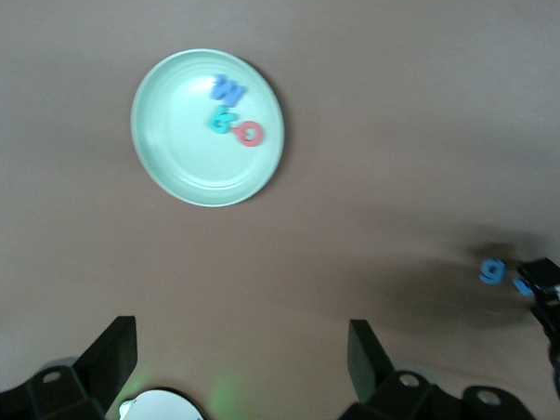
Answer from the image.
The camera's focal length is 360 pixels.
> If a hand at the photo's centre retreats from the blue letter, does it go right or left?
A) right
B) left
B
> Is the horizontal gap from the blue letter to the right edge bigger than half the image width?
A) no
B) yes
A
